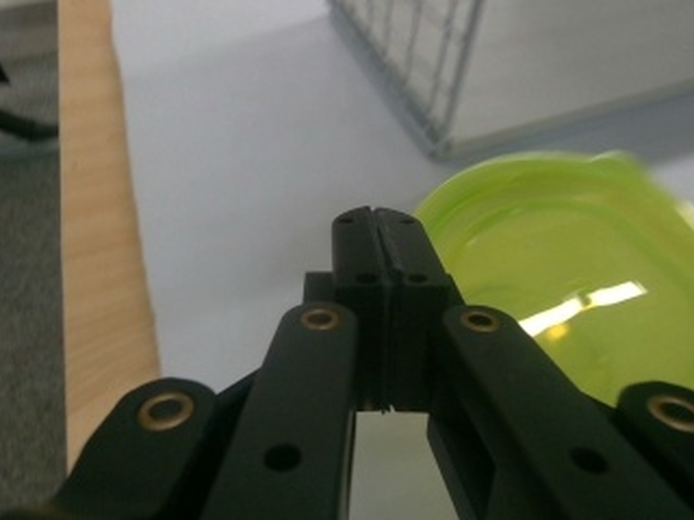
(1) Given the spot at pixel (x=328, y=105) and the spot at pixel (x=200, y=187), return the one farther from the camera.
Solution: spot at pixel (x=328, y=105)
(2) From where this photo was taken, how far away is the spot at pixel (x=90, y=40), in mm? Roughly is fine. Leave out the unit.
Solution: 307
(3) Please tell me the depth of the spot at pixel (x=31, y=42) as seen from the camera. [mm] Roughly is fine. Leave out the unit.
Solution: 1372
(4) What's the distance from my viewpoint to the spot at pixel (x=120, y=211), in mm? Roughly is fine. Leave out the unit.
Solution: 230
(5) The spot at pixel (x=395, y=115) — depth, in mm? Roughly is fine. Leave out the unit.
Solution: 263
